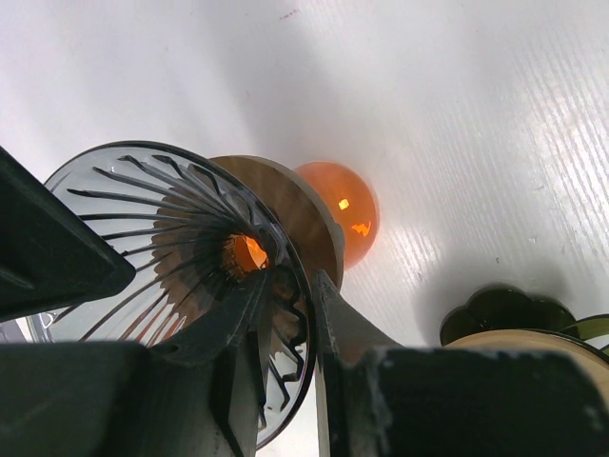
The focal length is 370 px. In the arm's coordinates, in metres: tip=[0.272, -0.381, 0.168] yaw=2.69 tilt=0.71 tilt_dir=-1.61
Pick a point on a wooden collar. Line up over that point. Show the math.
Wooden collar: pixel (309, 214)
Going straight down, the gripper lands at: (369, 208)
Offset right in the image ≈ 0.002 m
Offset up in the image ≈ 0.022 m
Image right, in the arm's axes = (cos(yaw), sin(yaw)) = (cos(2.69), sin(2.69)) = (-0.900, 0.436)
Image up, in the arm's axes = (-sin(yaw), cos(yaw)) = (-0.436, -0.900)
Move = offset right * image right + offset up * image up = 0.002 * (-0.900, 0.436) + 0.022 * (-0.436, -0.900) = (-0.011, -0.019) m
Goal = tip + move = (0.272, -0.381) + (-0.011, -0.019) = (0.261, -0.400) m
Length of the move = sqrt((-0.011)^2 + (-0.019)^2) = 0.022 m
Lined up already (within 0.02 m)? 0.022 >= 0.02, so no
